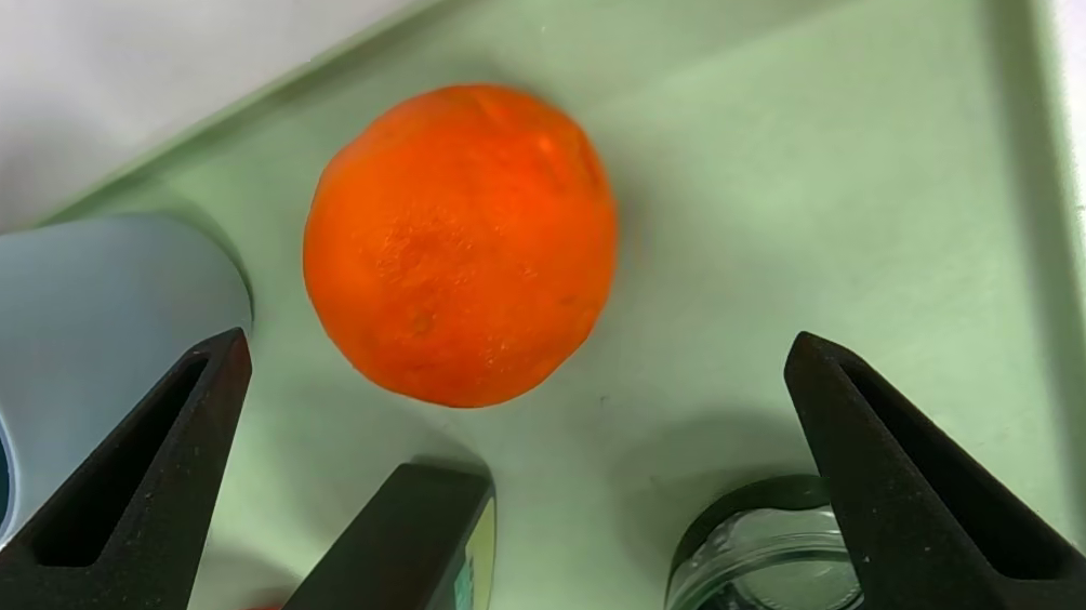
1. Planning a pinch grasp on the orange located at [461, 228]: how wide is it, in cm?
Around 7 centimeters.
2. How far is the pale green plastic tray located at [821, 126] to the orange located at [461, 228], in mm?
Around 104 millimeters.
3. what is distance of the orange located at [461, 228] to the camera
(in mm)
Around 142 millimeters.
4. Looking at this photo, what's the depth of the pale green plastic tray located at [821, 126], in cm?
Around 18 centimeters.
